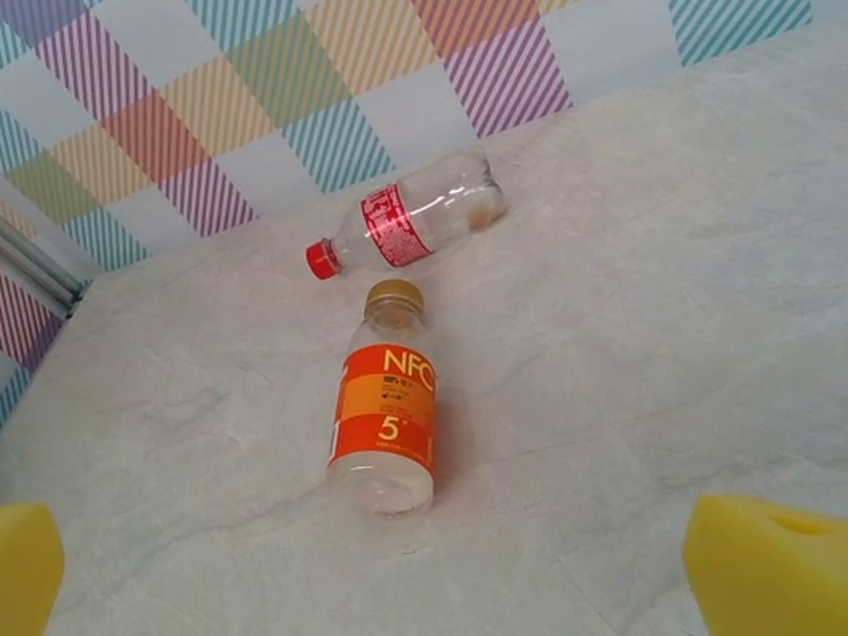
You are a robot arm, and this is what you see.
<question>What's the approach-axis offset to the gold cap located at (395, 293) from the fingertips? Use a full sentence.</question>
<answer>Projected onto the approach axis, the distance from the fingertips to the gold cap located at (395, 293) comes to 31.4 cm.</answer>
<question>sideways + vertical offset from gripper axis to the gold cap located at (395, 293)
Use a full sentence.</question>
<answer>The alignment correction needed for the gold cap located at (395, 293) in the gripper frame is 2.1 cm right and 11.4 cm down.</answer>
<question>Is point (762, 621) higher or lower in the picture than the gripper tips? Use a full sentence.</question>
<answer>In the picture, point (762, 621) appears lower than the gripper tips.</answer>
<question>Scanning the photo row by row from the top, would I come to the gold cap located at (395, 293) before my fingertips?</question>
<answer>Yes.</answer>
